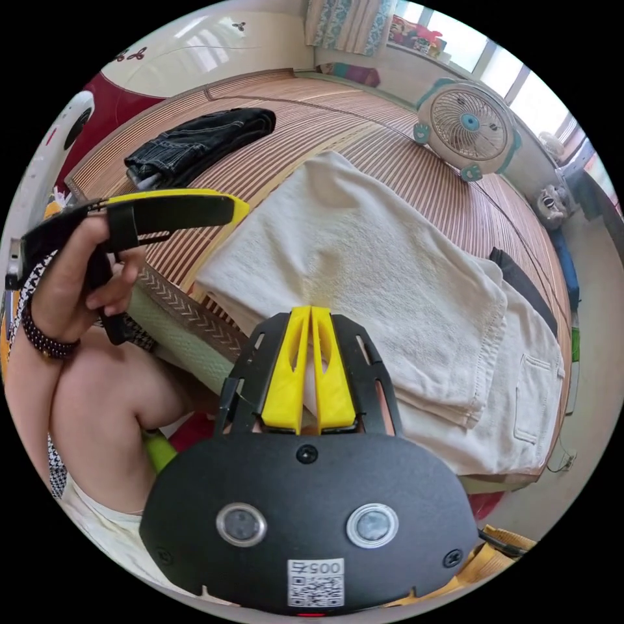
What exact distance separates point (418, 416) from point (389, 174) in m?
0.379

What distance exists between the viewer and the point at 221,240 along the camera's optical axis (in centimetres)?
20.7

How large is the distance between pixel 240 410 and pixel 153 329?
0.258 metres

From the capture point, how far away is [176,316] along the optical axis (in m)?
0.190

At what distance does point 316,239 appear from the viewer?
186 mm

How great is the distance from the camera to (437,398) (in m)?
0.150

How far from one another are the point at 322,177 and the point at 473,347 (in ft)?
0.949

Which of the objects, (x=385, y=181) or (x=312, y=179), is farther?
(x=385, y=181)

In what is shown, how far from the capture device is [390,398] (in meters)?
0.066

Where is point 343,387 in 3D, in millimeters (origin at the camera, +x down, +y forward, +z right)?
(30, 71, 12)

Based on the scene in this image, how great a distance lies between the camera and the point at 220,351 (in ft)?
0.633

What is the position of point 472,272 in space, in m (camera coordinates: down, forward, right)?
(-0.057, 0.184, 0.212)

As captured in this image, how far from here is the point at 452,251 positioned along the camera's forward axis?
0.193m

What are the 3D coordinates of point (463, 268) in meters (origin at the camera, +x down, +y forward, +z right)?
(-0.062, 0.190, 0.201)

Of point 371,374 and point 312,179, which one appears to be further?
point 312,179

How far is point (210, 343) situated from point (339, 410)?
0.605 feet

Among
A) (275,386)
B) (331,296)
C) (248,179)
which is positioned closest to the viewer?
(275,386)

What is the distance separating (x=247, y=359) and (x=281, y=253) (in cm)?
12.8

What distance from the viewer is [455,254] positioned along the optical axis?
19.3 cm

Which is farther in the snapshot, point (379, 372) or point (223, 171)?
point (223, 171)

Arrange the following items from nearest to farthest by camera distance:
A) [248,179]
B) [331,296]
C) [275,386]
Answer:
[275,386]
[331,296]
[248,179]

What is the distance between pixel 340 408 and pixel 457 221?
15.77 inches

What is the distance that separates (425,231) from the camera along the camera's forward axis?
0.195 metres
